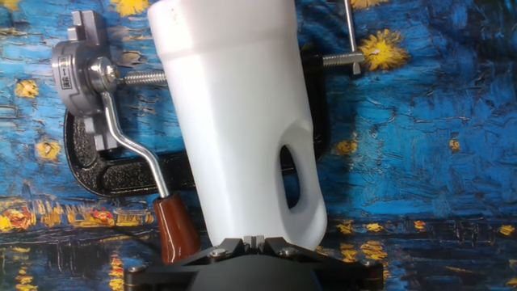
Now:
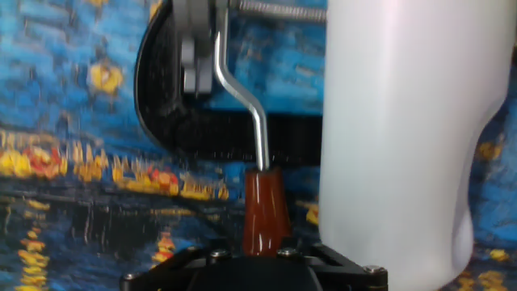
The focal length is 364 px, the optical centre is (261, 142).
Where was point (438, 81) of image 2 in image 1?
[238, 121]
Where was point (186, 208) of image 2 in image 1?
[124, 234]
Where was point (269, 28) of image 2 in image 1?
[156, 89]
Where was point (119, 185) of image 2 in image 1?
[74, 226]
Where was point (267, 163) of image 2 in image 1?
[166, 191]
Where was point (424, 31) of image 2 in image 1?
[217, 91]
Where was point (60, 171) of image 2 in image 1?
[31, 223]
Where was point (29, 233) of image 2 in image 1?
[20, 271]
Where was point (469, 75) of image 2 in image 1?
[260, 112]
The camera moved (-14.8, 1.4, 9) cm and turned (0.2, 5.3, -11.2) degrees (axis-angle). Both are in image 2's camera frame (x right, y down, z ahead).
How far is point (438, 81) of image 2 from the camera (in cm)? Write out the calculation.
Same point in image 1: (238, 121)
Lens distortion: small
With the camera's turn undone = (238, 121) rotated by (-0.2, -5.3, 11.2) degrees = (209, 115)
Disparity in x = 209 - 438 = -229 px
Pixels from centre = 209 - 261 = -52 px
Depth = (focal length * move right - pixels from centre * move ahead) / disparity = (364 * (-14.8) - (-52) * 9) / (-229) = (-5387.2 - (-468)) / (-229) = -4919.2 / (-229) = 21.5 cm
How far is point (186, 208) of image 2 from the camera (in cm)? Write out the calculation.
Same point in image 1: (124, 234)
Lens distortion: small
With the camera's turn undone = (124, 234) rotated by (-0.2, -5.3, 11.2) degrees = (68, 206)
Disparity in x = 68 - 186 = -118 px
Pixels from centre = 68 - 261 = -193 px
Depth = (focal length * move right - pixels from centre * move ahead) / disparity = (364 * (-14.8) - (-193) * 9) / (-118) = (-5387.2 - (-1737)) / (-118) = -3650.2 / (-118) = 30.9 cm
